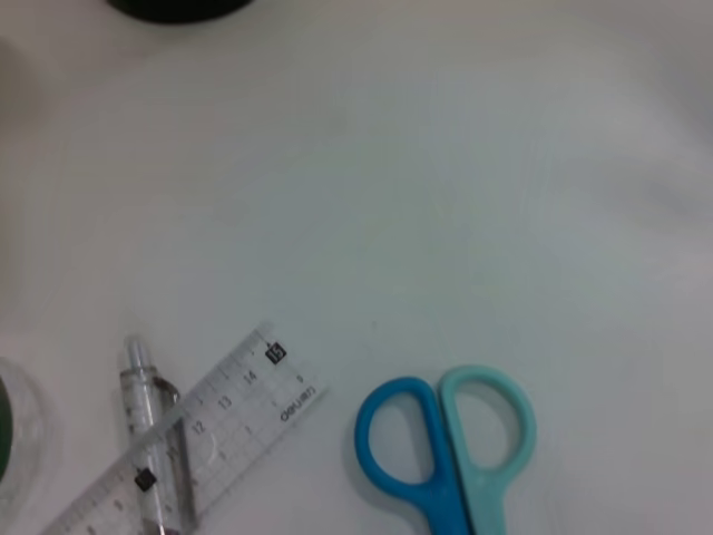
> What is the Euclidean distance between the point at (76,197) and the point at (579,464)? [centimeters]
Approximately 18.1 centimeters
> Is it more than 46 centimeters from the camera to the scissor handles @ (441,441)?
No
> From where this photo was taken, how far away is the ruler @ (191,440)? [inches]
Approximately 8.1 inches
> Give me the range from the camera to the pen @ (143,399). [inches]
Approximately 8.2 inches
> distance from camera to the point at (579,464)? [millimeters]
Approximately 200 millimeters
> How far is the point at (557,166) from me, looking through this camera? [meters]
Approximately 0.230 meters
